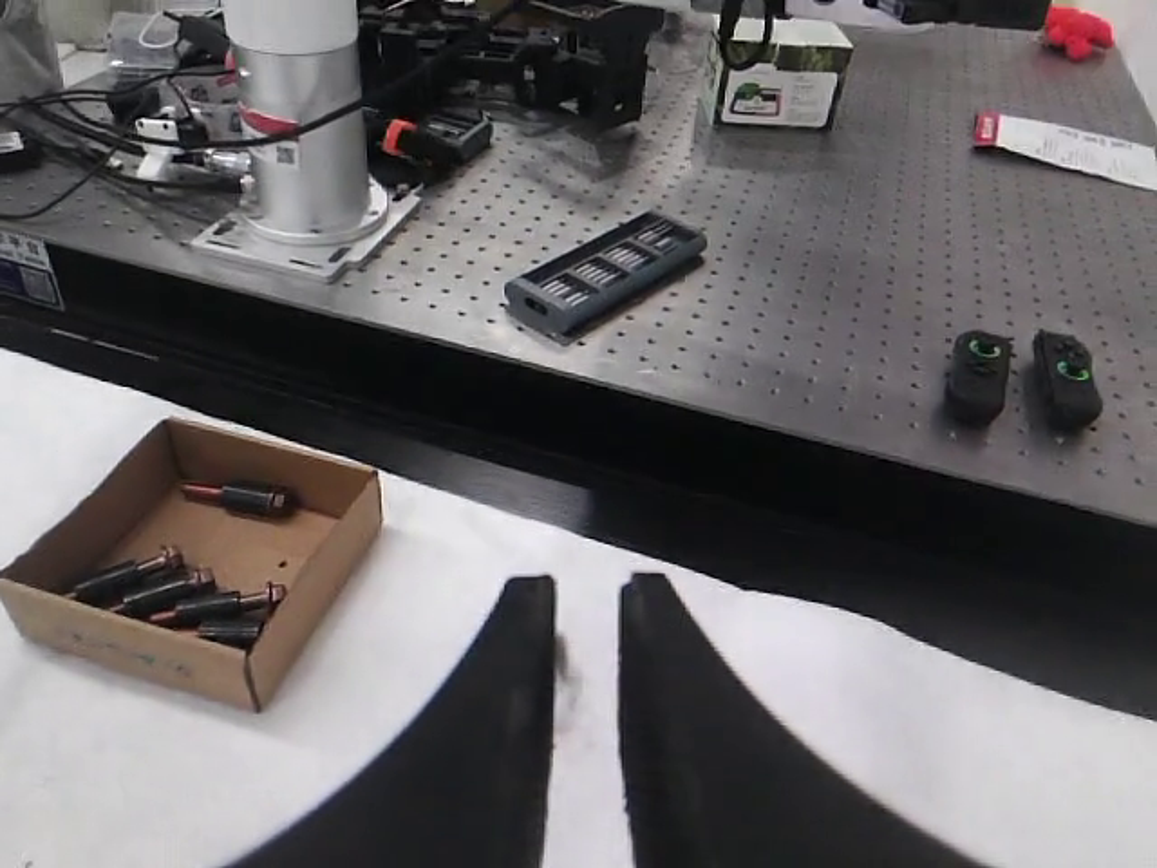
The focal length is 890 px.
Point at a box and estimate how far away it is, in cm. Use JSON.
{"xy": [138, 514], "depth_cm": 56.4}
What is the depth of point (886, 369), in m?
0.69
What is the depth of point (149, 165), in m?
0.79
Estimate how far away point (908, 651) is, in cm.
54.8
